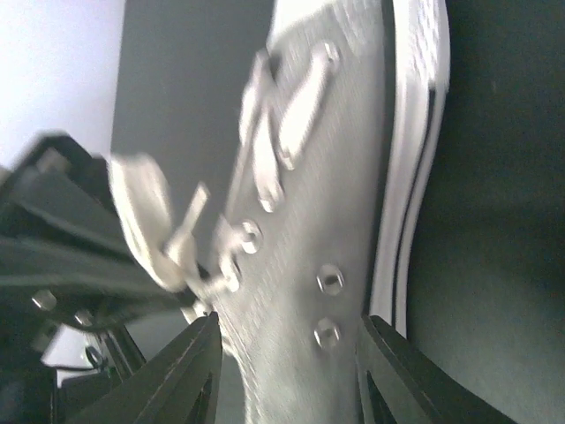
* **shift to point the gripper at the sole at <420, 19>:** 43 mm to the right, 80 mm up
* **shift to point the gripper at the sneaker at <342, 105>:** 17 mm to the right, 54 mm up
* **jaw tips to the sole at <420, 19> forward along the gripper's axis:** 60 mm
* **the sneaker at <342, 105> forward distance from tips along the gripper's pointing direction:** 47 mm
